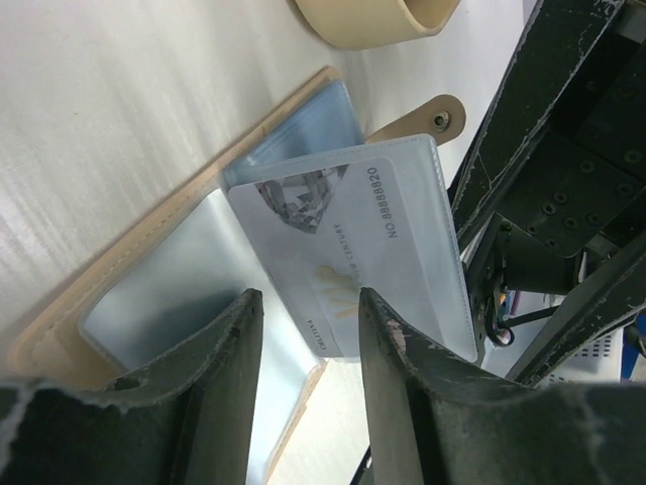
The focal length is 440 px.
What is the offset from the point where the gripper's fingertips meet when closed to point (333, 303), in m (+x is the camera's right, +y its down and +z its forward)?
(0.008, 0.003, 0.005)

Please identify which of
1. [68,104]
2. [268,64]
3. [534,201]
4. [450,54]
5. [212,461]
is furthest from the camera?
[450,54]

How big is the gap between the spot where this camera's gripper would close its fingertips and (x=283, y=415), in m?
0.052

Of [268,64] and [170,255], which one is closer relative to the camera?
[170,255]

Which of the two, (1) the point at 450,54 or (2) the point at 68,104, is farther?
(1) the point at 450,54

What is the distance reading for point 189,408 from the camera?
0.062 meters

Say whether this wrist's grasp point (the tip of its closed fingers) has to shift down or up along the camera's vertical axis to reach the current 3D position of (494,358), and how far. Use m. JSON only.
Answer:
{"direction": "down", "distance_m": 0.090}

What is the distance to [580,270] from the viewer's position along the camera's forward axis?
1.189 ft

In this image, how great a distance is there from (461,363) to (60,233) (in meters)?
0.094

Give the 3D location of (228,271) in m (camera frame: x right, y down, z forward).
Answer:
(-0.030, 0.009, 0.137)

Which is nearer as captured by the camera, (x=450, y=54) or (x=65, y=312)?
(x=65, y=312)

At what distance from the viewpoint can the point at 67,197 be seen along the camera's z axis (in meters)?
0.102

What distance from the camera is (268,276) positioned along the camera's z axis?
15.2 centimetres

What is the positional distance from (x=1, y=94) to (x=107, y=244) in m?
0.040

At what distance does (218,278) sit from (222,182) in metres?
0.030

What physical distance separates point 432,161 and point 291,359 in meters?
0.091

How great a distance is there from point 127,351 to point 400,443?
72 mm

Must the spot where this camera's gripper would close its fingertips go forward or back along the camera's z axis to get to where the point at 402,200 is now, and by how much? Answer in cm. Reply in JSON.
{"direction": "back", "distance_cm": 2.6}

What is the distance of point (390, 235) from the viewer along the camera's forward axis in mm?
130

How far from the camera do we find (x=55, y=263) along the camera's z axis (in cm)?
10.0

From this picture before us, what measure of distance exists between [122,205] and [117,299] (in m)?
0.025

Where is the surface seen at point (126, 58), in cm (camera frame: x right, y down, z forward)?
(-5.1, -4.8, 11.2)

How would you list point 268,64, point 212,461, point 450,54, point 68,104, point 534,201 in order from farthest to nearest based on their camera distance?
1. point 450,54
2. point 534,201
3. point 268,64
4. point 68,104
5. point 212,461

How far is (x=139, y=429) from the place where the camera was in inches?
1.78

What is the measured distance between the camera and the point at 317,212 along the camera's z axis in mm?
132

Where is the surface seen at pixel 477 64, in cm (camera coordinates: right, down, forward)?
(12.9, -14.8, 36.4)

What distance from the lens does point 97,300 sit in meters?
0.106
